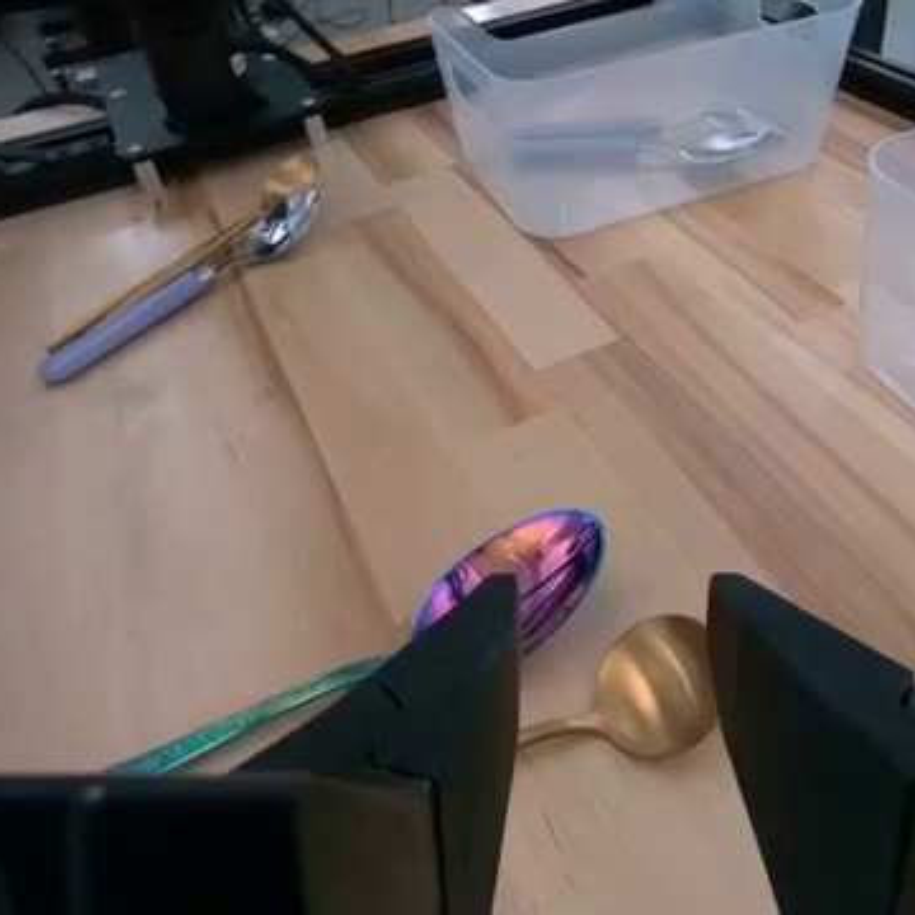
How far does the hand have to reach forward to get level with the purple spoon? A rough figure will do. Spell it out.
twelve centimetres
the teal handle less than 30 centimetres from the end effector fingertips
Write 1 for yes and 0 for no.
1
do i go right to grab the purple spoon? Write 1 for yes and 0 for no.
0
